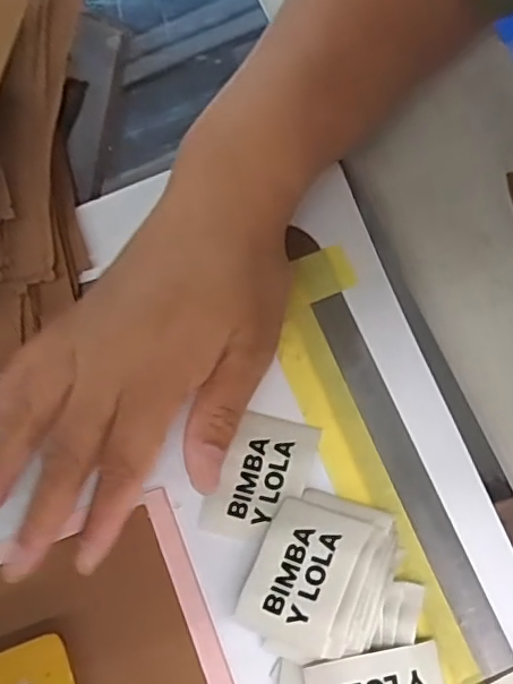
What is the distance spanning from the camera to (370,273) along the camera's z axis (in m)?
0.314

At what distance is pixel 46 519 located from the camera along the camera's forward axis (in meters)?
0.252

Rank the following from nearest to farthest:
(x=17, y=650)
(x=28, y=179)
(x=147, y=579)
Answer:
(x=17, y=650)
(x=147, y=579)
(x=28, y=179)

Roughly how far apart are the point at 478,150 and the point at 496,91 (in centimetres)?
3.6

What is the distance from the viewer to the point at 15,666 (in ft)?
0.780

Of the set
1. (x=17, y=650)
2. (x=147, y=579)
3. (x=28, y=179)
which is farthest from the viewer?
(x=28, y=179)

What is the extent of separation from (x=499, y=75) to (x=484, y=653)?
0.299 metres

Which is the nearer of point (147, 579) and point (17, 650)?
point (17, 650)

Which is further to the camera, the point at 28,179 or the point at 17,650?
the point at 28,179

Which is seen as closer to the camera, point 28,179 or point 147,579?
point 147,579

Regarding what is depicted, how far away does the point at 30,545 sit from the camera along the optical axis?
0.824 ft

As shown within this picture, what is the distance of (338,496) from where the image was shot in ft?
0.869

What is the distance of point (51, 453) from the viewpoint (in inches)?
10.06

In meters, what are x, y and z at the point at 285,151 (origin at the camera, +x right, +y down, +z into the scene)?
(0.015, -0.074, 0.294)

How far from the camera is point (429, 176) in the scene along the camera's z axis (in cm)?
35.1

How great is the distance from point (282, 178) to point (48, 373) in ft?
0.421

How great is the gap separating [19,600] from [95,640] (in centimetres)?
3.9

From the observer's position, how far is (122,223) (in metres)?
0.354

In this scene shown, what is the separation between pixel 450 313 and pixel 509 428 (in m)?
0.065

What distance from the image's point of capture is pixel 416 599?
23.3cm

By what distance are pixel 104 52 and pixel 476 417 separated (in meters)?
0.286

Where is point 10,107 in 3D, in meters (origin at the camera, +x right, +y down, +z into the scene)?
(-0.114, -0.103, 0.355)

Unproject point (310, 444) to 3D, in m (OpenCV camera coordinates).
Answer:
(0.025, 0.048, 0.276)
